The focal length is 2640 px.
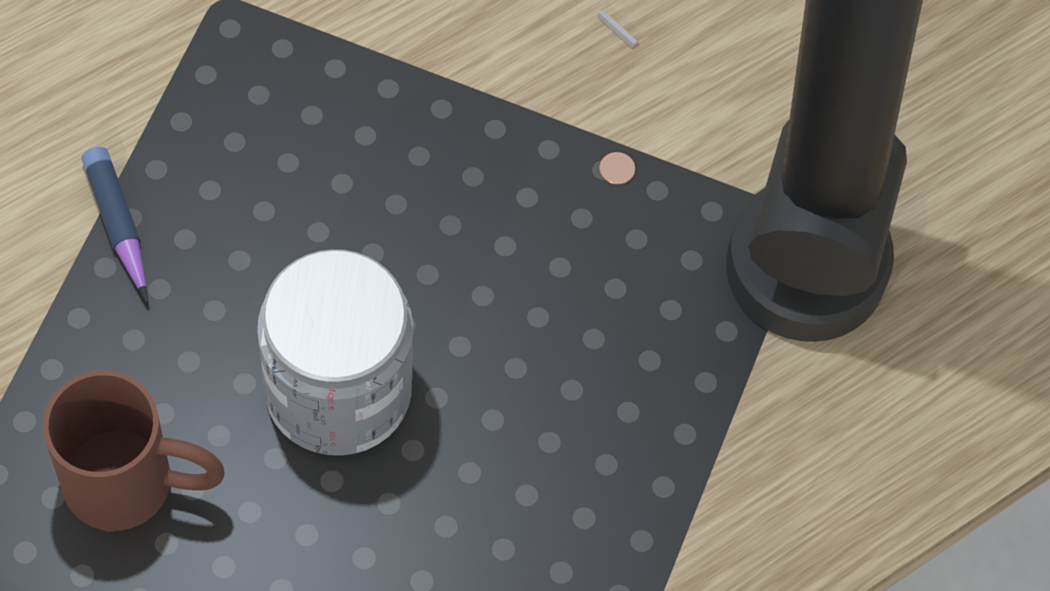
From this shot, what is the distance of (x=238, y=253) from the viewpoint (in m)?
1.641

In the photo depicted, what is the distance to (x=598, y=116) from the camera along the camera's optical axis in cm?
169.3

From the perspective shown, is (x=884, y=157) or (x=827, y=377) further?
(x=827, y=377)

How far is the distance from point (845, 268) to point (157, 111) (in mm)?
454

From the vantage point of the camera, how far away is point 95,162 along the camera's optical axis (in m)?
1.643

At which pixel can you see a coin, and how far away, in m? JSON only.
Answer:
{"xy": [617, 168], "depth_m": 1.675}

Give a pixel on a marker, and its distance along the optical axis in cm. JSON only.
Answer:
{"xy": [115, 213], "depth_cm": 162.9}

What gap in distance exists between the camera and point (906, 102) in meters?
1.708

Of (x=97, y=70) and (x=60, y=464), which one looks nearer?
(x=60, y=464)

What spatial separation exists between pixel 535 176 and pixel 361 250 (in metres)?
0.122

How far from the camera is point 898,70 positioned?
4.548ft

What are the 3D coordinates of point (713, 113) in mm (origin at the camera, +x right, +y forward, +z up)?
(122, 1698, 117)

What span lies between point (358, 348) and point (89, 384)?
158 millimetres

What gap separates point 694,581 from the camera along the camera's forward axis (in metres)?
1.567

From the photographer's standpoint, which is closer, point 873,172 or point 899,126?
point 873,172

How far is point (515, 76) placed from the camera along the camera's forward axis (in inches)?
67.01

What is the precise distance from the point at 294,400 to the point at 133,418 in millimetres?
107

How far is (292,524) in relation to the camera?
1.569 metres

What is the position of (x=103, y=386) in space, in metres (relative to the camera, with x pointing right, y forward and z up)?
(-0.243, 1.520, -0.053)
